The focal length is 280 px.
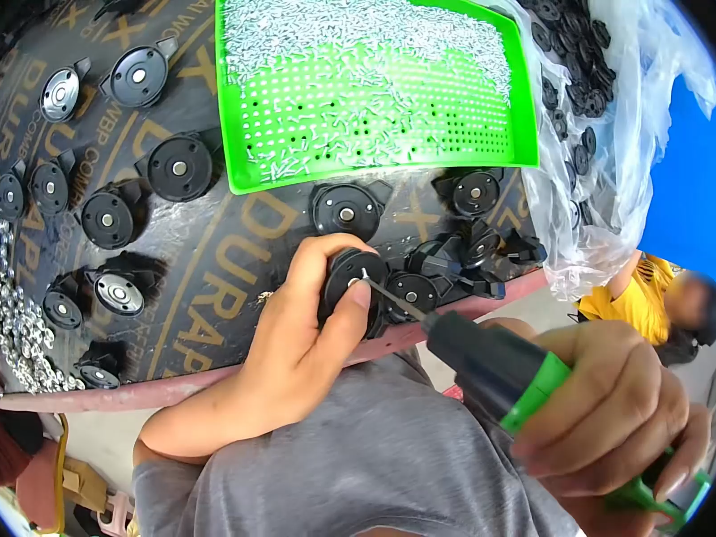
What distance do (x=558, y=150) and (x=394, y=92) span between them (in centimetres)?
19.6

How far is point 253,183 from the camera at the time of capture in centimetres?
15.6

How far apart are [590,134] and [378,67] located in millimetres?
356

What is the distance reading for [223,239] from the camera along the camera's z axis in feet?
0.573

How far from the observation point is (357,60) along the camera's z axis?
0.148 metres

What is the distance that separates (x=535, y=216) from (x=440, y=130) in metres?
0.159

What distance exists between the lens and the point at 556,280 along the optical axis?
0.950 ft

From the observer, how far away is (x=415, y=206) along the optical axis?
214mm

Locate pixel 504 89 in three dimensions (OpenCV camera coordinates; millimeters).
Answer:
(137, -163, 186)

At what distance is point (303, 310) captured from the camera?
0.143 meters

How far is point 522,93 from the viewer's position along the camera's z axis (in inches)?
7.43

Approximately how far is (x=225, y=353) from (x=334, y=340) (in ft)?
0.382

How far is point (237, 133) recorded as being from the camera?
0.470ft

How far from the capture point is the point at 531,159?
21.8cm

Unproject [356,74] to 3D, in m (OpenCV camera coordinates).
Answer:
(0.001, -0.129, 0.151)

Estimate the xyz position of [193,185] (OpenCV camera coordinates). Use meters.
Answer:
(-0.102, -0.052, 0.144)

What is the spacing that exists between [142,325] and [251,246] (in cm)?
11.7

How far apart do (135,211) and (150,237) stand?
23 millimetres
